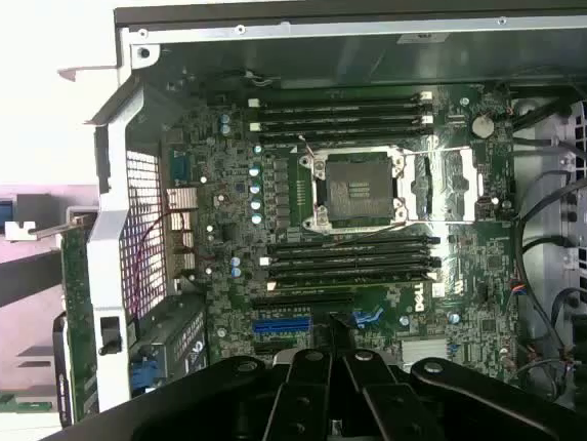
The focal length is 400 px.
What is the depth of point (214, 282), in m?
0.36
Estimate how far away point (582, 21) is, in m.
0.21
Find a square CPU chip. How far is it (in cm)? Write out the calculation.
Pixel: (360, 187)
Opposite edges: (327, 191), (393, 187)
Span in pixels = sqrt((393 - 327)^2 + (191 - 187)^2) = 66 px
Physical span ≈ 5.8 cm
Depth = focal length * physical span / span in pixels = 400 * 5.8 / 66 = 35.2 cm
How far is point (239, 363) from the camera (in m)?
0.10
